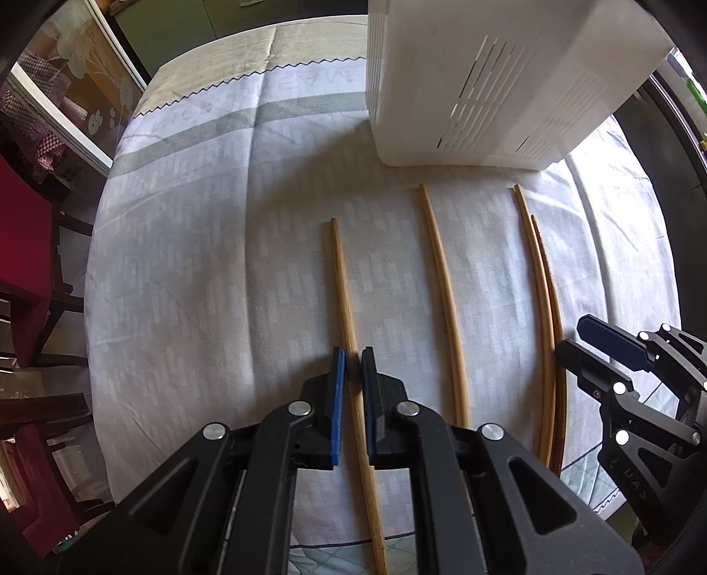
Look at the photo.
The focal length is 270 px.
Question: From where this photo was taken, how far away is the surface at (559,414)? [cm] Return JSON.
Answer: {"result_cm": 12.1}

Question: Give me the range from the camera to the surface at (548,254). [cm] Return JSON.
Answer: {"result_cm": 14.0}

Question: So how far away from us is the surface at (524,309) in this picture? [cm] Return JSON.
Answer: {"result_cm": 13.4}

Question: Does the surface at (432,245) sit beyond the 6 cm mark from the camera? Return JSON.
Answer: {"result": true}

